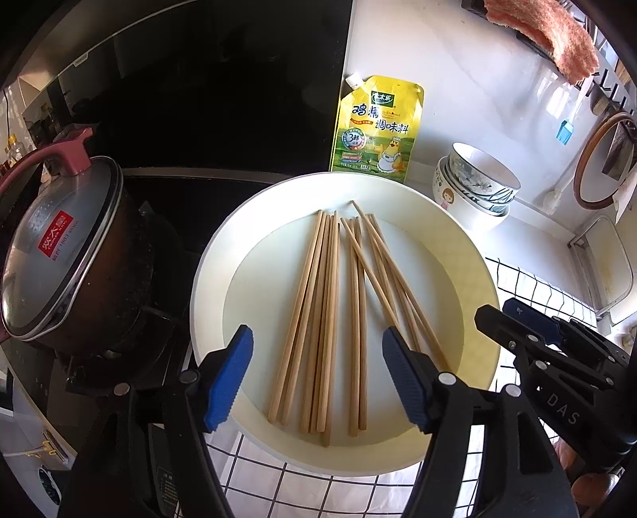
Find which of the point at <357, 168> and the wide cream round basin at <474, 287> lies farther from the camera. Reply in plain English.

For the point at <357, 168> versus the wide cream round basin at <474, 287>, the deeper object is the point at <357, 168>.

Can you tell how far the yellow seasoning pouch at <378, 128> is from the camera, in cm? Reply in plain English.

Measured from the camera, the yellow seasoning pouch at <378, 128> is 32.0 centimetres away.

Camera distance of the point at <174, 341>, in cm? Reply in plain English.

The camera sees the point at <174, 341> at a depth of 22.1 centimetres.

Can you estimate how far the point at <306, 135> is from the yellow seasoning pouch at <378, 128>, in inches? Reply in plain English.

The estimated distance from the point at <306, 135> to the yellow seasoning pouch at <378, 128> is 4.6 inches.

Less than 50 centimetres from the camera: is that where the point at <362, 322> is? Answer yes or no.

yes

